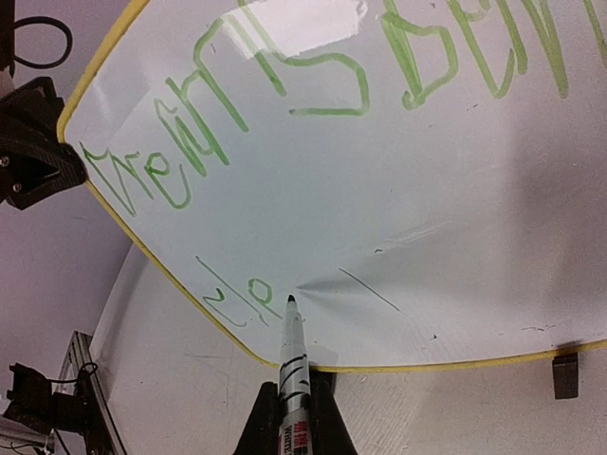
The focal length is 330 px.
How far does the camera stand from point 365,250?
12.3cm

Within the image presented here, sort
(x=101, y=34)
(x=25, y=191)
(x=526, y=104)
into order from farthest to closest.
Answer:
(x=101, y=34) > (x=25, y=191) > (x=526, y=104)

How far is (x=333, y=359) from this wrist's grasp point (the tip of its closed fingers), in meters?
0.101

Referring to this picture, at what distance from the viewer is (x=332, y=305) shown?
153 millimetres

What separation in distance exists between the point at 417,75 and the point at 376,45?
0.52 inches

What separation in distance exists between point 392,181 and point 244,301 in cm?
11.3

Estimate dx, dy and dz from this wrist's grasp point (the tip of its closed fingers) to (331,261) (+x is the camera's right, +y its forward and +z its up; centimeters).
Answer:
(1.2, 3.9, 3.8)

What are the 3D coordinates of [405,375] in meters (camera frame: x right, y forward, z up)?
(0.068, 0.183, -0.092)

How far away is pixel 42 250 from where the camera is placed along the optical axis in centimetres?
46.6

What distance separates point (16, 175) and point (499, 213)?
0.252 meters

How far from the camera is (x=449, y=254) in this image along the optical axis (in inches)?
4.33

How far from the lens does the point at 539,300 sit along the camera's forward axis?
0.107 metres

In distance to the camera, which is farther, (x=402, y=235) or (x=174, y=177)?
(x=174, y=177)

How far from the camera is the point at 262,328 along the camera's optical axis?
193 mm

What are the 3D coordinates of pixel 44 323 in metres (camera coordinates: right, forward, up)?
(-0.490, 0.486, -0.184)

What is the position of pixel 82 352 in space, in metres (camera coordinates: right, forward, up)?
(-0.416, 0.511, -0.240)

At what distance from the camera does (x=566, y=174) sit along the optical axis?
0.074 m

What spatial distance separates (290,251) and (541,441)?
17.0 centimetres

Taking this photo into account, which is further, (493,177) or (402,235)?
(402,235)

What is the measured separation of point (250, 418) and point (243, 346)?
0.152 metres

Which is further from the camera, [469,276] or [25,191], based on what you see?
[25,191]

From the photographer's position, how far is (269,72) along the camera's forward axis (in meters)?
0.088

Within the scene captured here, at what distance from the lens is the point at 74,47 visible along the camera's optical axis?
1.379ft

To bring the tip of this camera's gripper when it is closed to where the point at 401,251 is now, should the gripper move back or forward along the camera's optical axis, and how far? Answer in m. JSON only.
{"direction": "forward", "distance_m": 0.023}

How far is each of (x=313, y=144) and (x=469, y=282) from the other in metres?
0.080

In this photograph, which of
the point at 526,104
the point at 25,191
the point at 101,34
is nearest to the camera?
the point at 526,104

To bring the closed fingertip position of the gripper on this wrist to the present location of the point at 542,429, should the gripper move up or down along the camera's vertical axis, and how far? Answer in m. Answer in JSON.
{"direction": "down", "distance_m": 0.056}
